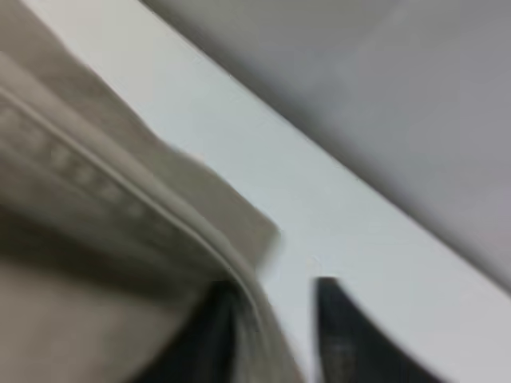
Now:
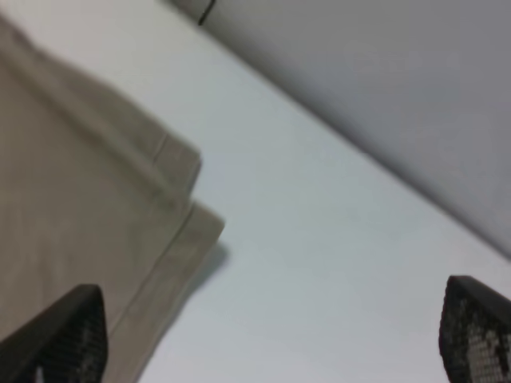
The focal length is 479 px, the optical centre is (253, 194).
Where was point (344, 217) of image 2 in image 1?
[416, 265]
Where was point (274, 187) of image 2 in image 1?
[345, 228]
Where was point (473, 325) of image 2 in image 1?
on the gripper
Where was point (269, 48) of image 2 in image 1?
[348, 87]
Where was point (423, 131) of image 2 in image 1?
[507, 181]
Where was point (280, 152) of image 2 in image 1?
[353, 193]
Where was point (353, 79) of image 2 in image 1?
[435, 123]
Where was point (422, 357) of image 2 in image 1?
out of view
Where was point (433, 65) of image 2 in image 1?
out of view
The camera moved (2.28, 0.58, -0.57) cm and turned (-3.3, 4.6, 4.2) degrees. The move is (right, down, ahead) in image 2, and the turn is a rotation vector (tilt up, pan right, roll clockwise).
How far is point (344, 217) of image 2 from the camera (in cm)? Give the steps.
In image 1: (416, 265)
Lens distortion: small
Corrected for the turn = (416, 265) rotated by (3.3, -4.6, -4.2) degrees = (377, 225)
Parallax in x = 377 − 344 = 33 px
Pixels from centre = 377 − 253 = 124 px
Depth = (focal length × move right − pixels from centre × move ahead) ÷ parallax = (479 × 2.28 − 124 × (-0.57)) ÷ 33 = (1092.12 − (-70.68)) ÷ 33 = 1162.8 ÷ 33 = 35.2 cm
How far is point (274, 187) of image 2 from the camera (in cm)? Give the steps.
In image 1: (345, 228)
Lens distortion: small
Corrected for the turn = (345, 228) rotated by (3.3, -4.6, -4.2) degrees = (307, 195)
Parallax in x = 307 − 274 = 33 px
Pixels from centre = 307 − 253 = 54 px
Depth = (focal length × move right − pixels from centre × move ahead) ÷ parallax = (479 × 2.28 − 54 × (-0.57)) ÷ 33 = (1092.12 − (-30.78)) ÷ 33 = 1122.9 ÷ 33 = 34.0 cm
